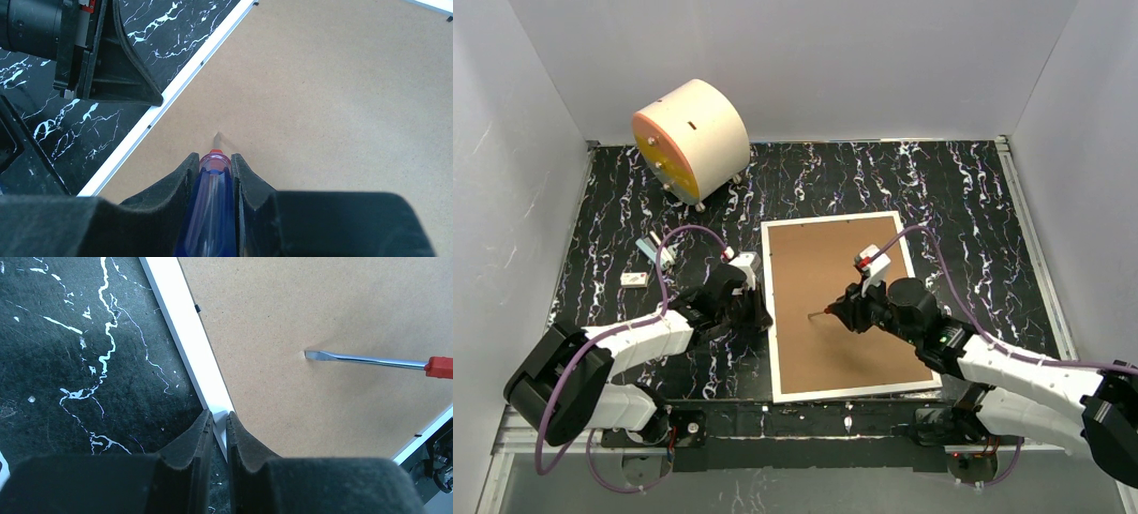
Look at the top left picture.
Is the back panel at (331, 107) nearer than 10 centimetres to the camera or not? No
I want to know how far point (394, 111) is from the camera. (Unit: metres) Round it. 0.22 metres
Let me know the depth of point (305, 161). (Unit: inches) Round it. 9 inches
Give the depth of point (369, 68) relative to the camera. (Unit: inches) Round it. 9 inches
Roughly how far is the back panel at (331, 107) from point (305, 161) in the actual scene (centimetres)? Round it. 6 centimetres
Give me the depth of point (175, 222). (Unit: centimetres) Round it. 8 centimetres
